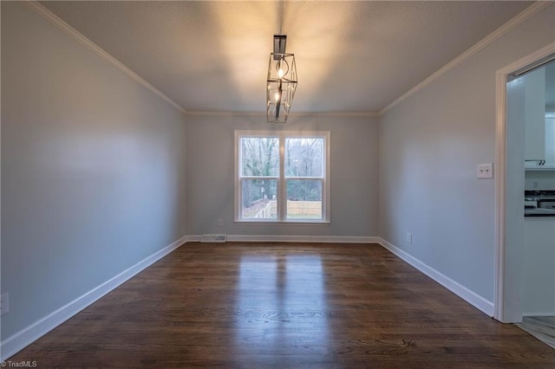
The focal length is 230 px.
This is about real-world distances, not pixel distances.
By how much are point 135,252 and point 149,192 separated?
0.77 meters

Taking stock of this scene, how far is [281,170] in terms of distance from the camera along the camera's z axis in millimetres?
4379

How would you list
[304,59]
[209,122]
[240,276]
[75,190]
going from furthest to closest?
[209,122] → [240,276] → [304,59] → [75,190]

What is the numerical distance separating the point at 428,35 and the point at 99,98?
3.00 meters

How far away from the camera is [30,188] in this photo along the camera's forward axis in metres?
1.61

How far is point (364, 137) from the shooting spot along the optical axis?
430 cm

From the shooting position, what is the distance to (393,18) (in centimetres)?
176

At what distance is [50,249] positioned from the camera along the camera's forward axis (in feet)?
5.75

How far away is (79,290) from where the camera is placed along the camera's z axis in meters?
2.01

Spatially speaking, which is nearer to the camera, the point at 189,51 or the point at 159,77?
the point at 189,51

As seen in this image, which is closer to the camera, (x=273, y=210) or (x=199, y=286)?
(x=199, y=286)

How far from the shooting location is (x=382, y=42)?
2.04 m

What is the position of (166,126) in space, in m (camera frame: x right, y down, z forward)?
(-1.70, -0.90, 3.59)

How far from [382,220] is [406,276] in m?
1.45

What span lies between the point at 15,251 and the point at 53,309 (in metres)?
0.58

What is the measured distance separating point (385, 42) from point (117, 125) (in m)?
2.75

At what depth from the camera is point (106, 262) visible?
7.59 ft

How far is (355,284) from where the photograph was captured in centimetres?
258

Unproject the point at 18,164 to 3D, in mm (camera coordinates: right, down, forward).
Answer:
(-1695, -133, 1530)

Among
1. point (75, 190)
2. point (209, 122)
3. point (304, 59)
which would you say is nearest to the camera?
point (75, 190)

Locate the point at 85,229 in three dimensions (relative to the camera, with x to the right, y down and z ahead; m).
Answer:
(-1.70, 0.40, 2.06)

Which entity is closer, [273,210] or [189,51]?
[189,51]

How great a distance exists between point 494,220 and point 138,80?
3900 millimetres
